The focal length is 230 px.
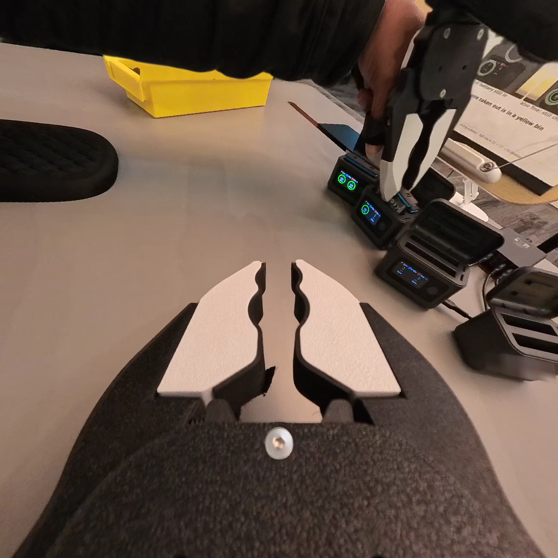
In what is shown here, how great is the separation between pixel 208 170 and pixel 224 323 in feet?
1.009

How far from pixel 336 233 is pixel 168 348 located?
0.274 meters

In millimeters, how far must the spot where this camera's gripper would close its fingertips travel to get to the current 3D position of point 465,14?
238

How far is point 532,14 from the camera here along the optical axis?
138 mm

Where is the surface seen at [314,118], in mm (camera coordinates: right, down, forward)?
(84, -388, 565)

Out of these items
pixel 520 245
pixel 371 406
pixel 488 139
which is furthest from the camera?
pixel 520 245

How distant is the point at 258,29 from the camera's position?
0.193 metres

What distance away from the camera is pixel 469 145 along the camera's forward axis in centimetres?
30.0

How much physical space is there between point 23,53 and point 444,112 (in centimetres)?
68.3

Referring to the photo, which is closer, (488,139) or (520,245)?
(488,139)

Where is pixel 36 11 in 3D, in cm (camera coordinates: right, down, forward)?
(-17.6, -19.4, 17.0)

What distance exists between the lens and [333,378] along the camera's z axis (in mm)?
66

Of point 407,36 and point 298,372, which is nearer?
point 298,372

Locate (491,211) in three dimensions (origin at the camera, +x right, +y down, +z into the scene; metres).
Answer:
(1.986, -0.630, 2.193)

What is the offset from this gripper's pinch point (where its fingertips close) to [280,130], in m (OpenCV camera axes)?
(0.004, -0.289, 0.327)

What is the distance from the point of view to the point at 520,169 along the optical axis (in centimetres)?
27.1

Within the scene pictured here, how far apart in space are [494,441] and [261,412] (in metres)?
0.194

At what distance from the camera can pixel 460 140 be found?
306 millimetres

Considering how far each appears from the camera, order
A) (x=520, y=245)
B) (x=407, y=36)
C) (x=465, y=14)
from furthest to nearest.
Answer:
(x=520, y=245) > (x=407, y=36) > (x=465, y=14)

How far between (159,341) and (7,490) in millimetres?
137

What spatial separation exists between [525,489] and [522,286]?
0.159m

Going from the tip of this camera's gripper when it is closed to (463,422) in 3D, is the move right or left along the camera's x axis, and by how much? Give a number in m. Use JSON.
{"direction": "right", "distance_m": 0.045}

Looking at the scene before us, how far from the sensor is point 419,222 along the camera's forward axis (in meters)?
0.264

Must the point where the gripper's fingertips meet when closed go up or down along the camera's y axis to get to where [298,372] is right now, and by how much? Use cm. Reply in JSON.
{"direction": "down", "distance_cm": 3.8}

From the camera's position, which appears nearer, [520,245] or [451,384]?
[451,384]

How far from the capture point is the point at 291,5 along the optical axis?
181 millimetres

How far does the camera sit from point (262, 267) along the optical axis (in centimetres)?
12.0
